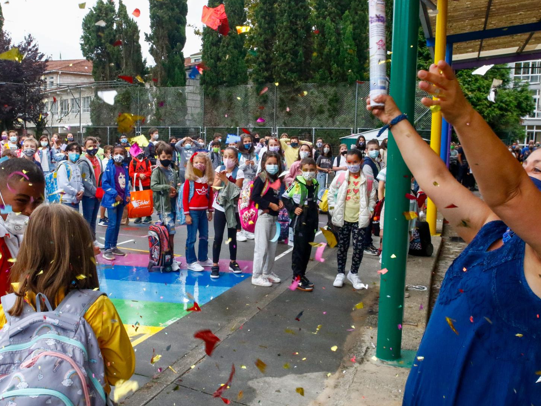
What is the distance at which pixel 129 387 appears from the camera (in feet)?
9.32

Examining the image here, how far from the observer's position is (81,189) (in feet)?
27.4

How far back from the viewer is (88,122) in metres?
29.4

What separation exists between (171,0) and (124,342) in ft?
92.5

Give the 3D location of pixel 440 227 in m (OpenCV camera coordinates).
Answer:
(3.49, 0.51, 11.32)

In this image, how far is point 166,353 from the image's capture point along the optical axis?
180 inches

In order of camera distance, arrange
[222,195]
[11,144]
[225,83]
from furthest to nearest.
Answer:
1. [225,83]
2. [11,144]
3. [222,195]

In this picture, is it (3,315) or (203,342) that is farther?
(203,342)

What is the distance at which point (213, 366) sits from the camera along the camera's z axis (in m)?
4.27

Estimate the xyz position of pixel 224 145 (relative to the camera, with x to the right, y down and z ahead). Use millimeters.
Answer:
(-1813, -2265, 20916)

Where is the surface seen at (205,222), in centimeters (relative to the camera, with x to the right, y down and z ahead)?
(-99, 30, 802)

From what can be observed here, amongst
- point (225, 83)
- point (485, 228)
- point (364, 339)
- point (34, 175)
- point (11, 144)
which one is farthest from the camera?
point (225, 83)

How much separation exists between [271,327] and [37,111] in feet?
97.1

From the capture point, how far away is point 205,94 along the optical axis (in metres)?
25.1

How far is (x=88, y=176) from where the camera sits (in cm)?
869

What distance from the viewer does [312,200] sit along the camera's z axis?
7030mm

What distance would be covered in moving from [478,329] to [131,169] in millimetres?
8589

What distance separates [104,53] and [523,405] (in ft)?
103

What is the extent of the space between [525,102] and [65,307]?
35.8m

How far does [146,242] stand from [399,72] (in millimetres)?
6899

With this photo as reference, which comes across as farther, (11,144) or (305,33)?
(305,33)

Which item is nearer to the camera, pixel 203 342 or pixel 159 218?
pixel 203 342

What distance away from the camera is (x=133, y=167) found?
31.4ft
